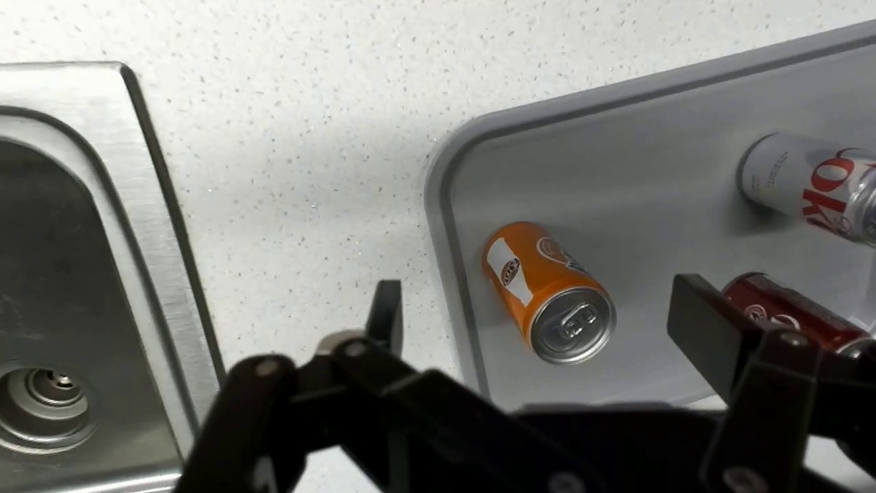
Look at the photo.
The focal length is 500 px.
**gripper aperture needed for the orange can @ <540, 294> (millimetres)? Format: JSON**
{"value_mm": 52}

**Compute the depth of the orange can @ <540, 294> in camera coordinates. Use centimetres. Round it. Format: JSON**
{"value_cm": 29}

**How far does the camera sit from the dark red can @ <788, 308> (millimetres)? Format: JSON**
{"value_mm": 387}

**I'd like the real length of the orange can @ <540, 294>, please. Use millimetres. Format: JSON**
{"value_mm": 112}

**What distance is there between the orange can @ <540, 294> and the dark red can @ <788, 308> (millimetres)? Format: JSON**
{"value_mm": 234}

